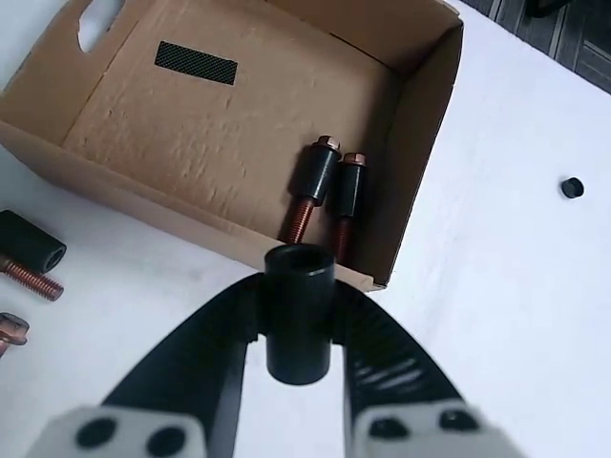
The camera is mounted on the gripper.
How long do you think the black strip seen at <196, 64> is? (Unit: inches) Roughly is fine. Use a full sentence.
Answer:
The longest visible dimension of the black strip seen at <196, 64> is 2 inches.
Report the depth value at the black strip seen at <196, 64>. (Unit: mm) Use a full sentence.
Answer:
Looking through the camera, the black strip seen at <196, 64> is about 278 millimetres away.
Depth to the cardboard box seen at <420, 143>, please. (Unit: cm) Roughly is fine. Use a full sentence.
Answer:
Along the camera's viewing axis, the cardboard box seen at <420, 143> is 25 centimetres out.
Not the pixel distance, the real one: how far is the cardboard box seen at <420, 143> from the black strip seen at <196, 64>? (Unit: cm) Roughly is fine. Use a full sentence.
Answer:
Taking depth into account, the cardboard box seen at <420, 143> and the black strip seen at <196, 64> are 15 centimetres apart.
